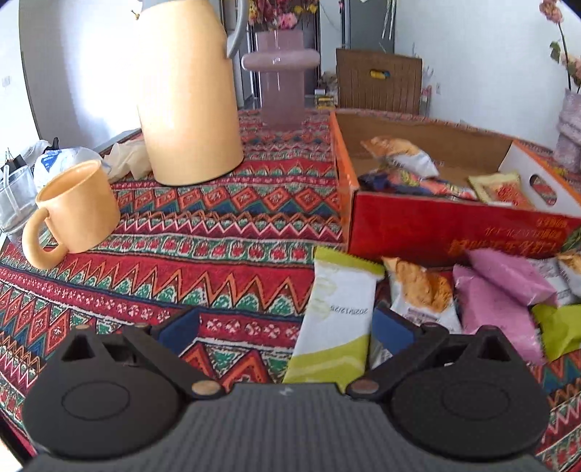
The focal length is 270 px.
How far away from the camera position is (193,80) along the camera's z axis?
10.37 inches

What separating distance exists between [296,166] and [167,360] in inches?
12.91

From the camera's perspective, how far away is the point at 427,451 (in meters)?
0.036

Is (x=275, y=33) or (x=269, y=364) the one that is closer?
(x=269, y=364)

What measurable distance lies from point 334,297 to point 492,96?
1.499 metres

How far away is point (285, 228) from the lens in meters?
0.262

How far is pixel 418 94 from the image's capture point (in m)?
1.001

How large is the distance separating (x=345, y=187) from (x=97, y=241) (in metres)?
0.271

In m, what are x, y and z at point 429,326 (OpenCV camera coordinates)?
(0.056, 0.033, 0.092)

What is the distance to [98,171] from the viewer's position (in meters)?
0.244

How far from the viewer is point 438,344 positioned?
7.6 centimetres

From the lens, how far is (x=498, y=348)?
0.219 ft

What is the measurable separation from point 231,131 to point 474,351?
0.358m

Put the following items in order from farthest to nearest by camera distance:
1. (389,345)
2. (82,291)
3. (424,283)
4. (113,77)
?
(113,77)
(82,291)
(424,283)
(389,345)

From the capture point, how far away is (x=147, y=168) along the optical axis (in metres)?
0.376

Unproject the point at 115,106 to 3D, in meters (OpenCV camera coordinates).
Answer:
(-1.990, -1.583, 2.404)

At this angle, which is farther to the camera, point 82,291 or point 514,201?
point 514,201

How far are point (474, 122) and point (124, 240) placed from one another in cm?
168.3

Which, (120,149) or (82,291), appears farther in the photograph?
(120,149)

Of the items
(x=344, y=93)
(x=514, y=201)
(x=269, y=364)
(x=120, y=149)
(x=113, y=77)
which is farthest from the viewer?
(x=113, y=77)

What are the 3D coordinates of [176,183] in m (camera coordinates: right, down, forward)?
(-0.148, -0.079, 0.339)

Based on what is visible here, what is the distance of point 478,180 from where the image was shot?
32.3 cm

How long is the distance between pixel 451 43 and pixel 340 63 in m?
1.009
